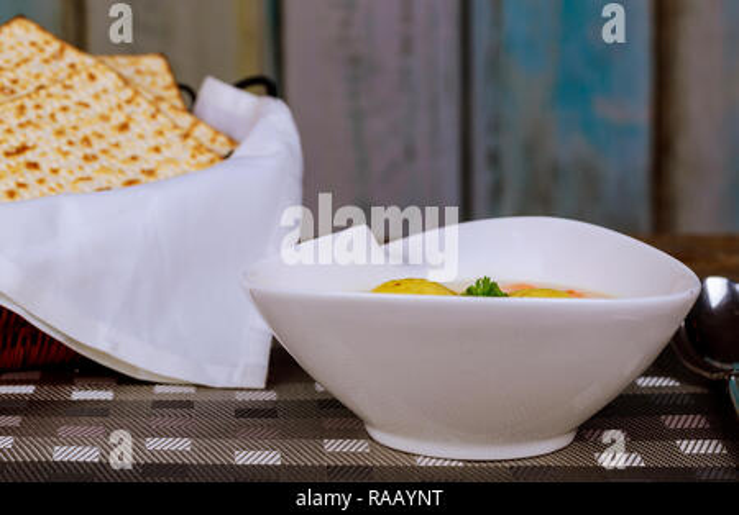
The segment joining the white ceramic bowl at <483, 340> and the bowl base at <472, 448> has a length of 2 in.
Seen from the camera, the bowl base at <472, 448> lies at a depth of 23 in.
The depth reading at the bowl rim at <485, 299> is 21 in.
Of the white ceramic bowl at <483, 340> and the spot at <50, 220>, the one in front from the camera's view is the white ceramic bowl at <483, 340>.
